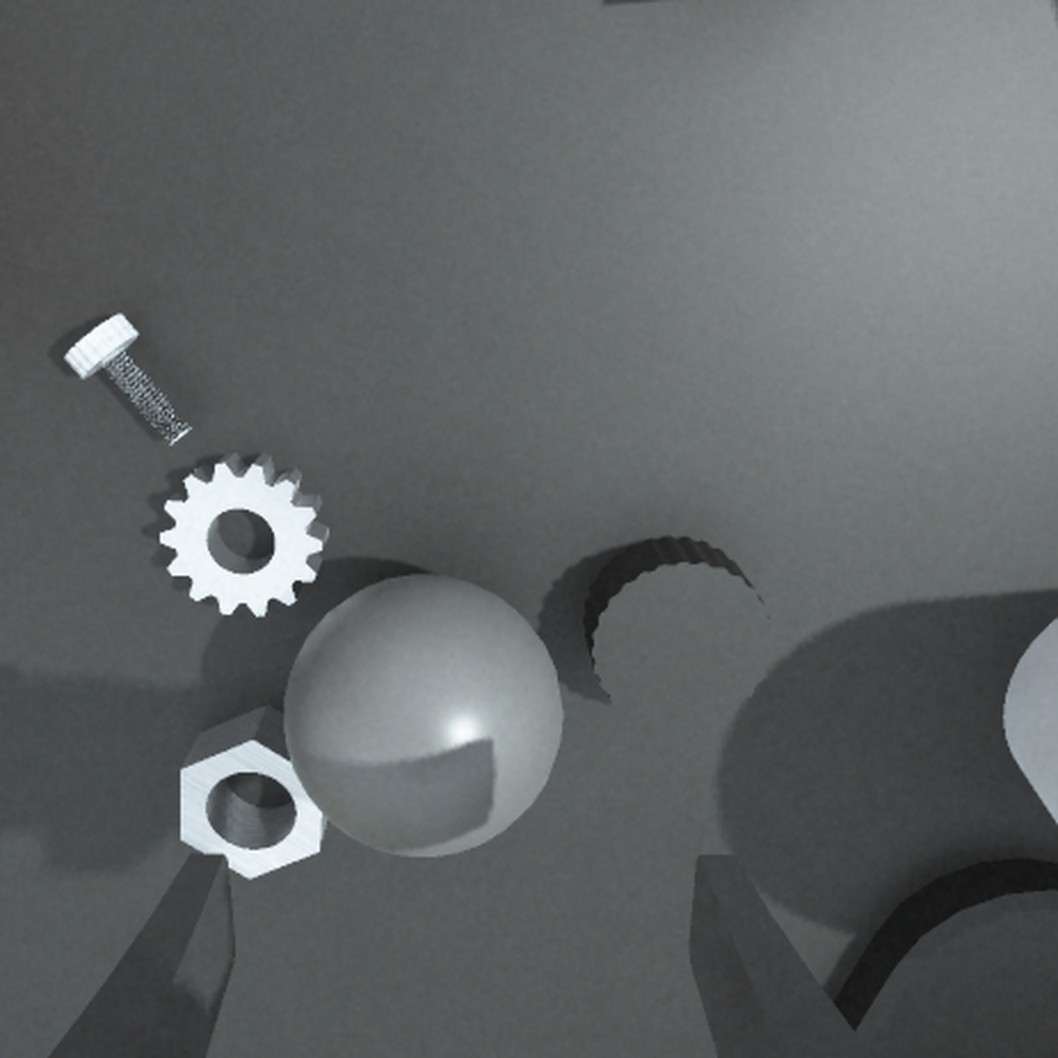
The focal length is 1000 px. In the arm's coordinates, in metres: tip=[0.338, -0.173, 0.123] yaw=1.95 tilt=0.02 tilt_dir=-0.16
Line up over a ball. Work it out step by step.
Ball: pixel (423, 716)
Spot straight below the gripper: (464, 739)
Gap right in the image ≈ -0.008 m
Gap up in the image ≈ 0.005 m
Image right, in the arm's axes = (cos(yaw), sin(yaw)) = (cos(1.95), sin(1.95)) = (-0.370, 0.929)
Image up, in the arm's axes = (-sin(yaw), cos(yaw)) = (-0.929, -0.370)
Move = gap right × image right + gap up × image up = -0.008 × (-0.370, 0.929) + 0.005 × (-0.929, -0.370) = (-0.002, -0.009) m
New position = tip + move = (0.338, -0.173) + (-0.002, -0.009) = (0.336, -0.182) m
Distance to move = √((-0.002)² + (-0.009)²) = 0.009 m
Lined up before the move (within 0.02 m)? 0.009 < 0.02, so yes
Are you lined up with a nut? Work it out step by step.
Nut: pixel (238, 819)
Spot straight below the gripper: (464, 739)
Gap right in the image ≈ -0.055 m
Gap up in the image ≈ -0.048 m
Image right, in the arm's axes = (cos(yaw), sin(yaw)) = (cos(1.95), sin(1.95)) = (-0.370, 0.929)
Image up, in the arm's axes = (-sin(yaw), cos(yaw)) = (-0.929, -0.370)
Move = gap right × image right + gap up × image up = -0.055 × (-0.370, 0.929) + (-0.048) × (-0.929, -0.370) = (0.065, -0.033) m
New position = tip + move = (0.338, -0.173) + (0.065, -0.033) = (0.403, -0.206) m
Distance to move = √(0.065² + (-0.033)²) = 0.073 m
Lined up (within 0.02 m)? 0.073 ≥ 0.02, so no
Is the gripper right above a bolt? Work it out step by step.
Bolt: pixel (124, 371)
Spot straight below the gripper: (464, 739)
Gap right in the image ≈ -0.069 m
Gap up in the image ≈ 0.059 m
Image right, in the arm's axes = (cos(yaw), sin(yaw)) = (cos(1.95), sin(1.95)) = (-0.370, 0.929)
Image up, in the arm's axes = (-sin(yaw), cos(yaw)) = (-0.929, -0.370)
Move = gap right × image right + gap up × image up = -0.069 × (-0.370, 0.929) + 0.059 × (-0.929, -0.370) = (-0.029, -0.086) m
New position = tip + move = (0.338, -0.173) + (-0.029, -0.086) = (0.309, -0.259) m
Distance to move = √((-0.029)² + (-0.086)²) = 0.091 m
Lined up (within 0.02 m)? 0.091 ≥ 0.02, so no
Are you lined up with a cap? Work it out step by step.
Cap: pixel (677, 631)
Spot straight below the gripper: (464, 739)
Gap right in the image ≈ 0.044 m
Gap up in the image ≈ 0.005 m
Image right, in the arm's axes = (cos(yaw), sin(yaw)) = (cos(1.95), sin(1.95)) = (-0.370, 0.929)
Image up, in the arm's axes = (-sin(yaw), cos(yaw)) = (-0.929, -0.370)
Move = gap right × image right + gap up × image up = 0.044 × (-0.370, 0.929) + 0.005 × (-0.929, -0.370) = (-0.021, 0.039) m
New position = tip + move = (0.338, -0.173) + (-0.021, 0.039) = (0.317, -0.134) m
Distance to move = √((-0.021)² + 0.039²) = 0.044 m
Lined up (within 0.02 m)? 0.044 ≥ 0.02, so no
